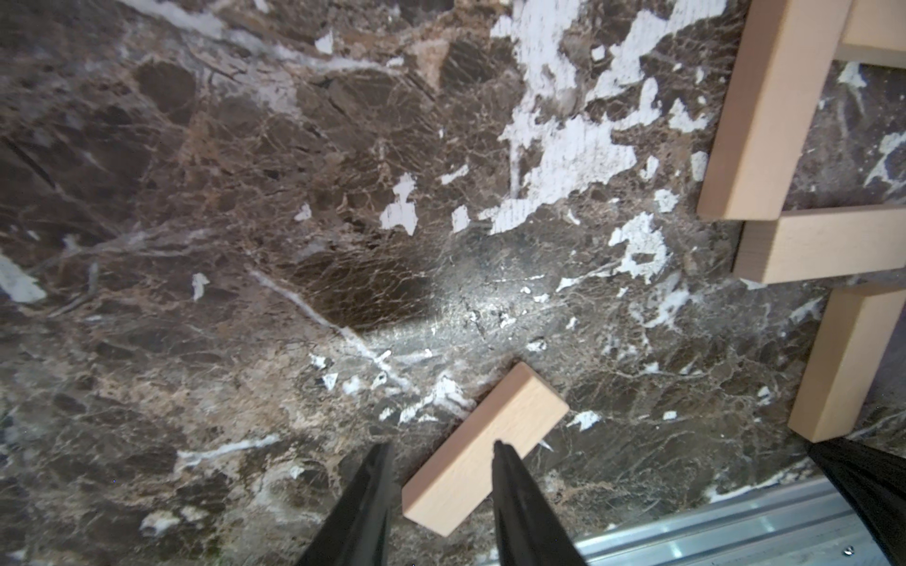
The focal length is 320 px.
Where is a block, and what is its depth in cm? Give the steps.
Pixel: (524, 407)
Edges: (416, 521), (546, 383)
Size in the image = √((546 − 416)² + (521 − 383)²) = 190 px
Actual size ≈ 9.0 cm
Distance from the camera = focal length × actual size / size in the image = 320 × 9.0 / 190 = 15.2 cm
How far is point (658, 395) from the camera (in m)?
0.177
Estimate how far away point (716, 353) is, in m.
0.175
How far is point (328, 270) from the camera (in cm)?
12.6
